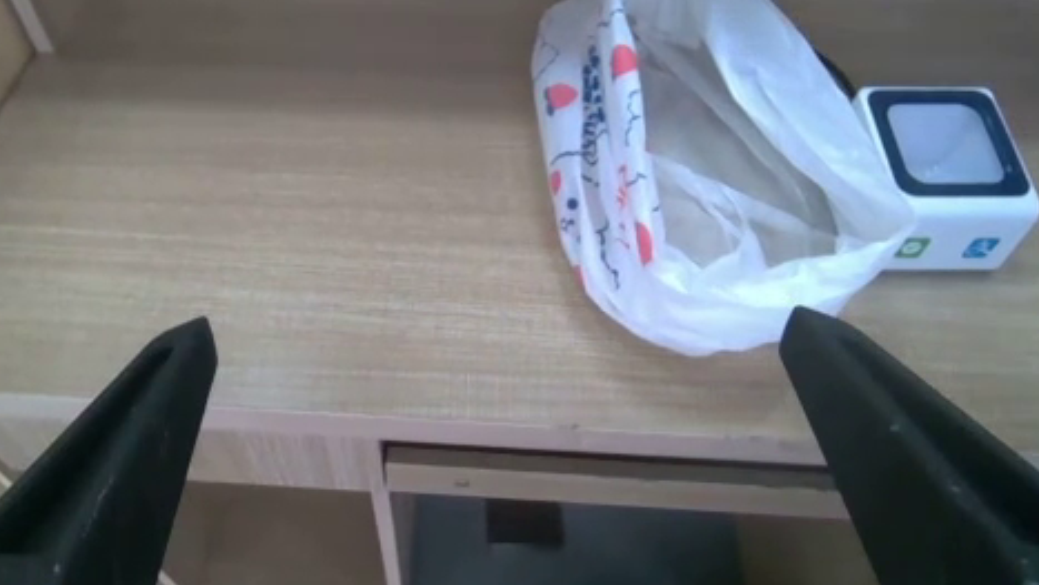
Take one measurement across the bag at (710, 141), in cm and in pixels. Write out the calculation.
Real span ≈ 20.1 cm
Endpoints: (557, 226), (830, 76)
Span in the image = √((830 - 557)² + (226 - 76)²) = 311 px
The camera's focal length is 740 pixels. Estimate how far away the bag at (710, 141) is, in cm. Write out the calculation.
Distance from the camera = focal length × real span / span in the image = 740 × 20.1 / 311 = 47.8 cm
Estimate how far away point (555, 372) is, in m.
0.423
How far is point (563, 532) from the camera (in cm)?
106.0
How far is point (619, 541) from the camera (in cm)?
105.4
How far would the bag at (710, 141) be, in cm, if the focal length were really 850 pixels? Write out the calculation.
Distance from the camera = focal length × real span / span in the image = 850 × 20.1 / 311 = 54.9 cm
